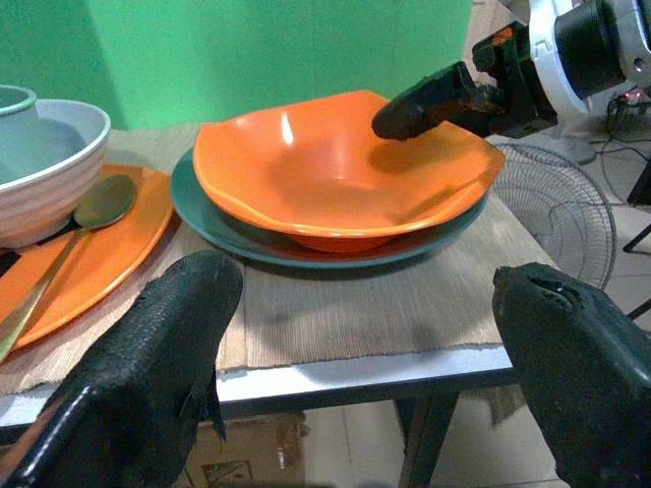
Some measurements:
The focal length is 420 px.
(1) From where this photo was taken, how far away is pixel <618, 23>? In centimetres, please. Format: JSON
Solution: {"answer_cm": 18.0}
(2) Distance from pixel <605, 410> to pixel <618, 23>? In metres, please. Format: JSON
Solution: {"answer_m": 0.190}
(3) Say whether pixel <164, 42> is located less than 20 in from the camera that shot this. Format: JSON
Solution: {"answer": true}
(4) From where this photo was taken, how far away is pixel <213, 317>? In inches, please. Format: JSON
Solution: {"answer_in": 3.2}
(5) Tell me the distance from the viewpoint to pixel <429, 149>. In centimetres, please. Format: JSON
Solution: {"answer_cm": 27.9}
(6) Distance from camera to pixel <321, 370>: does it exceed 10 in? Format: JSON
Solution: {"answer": false}
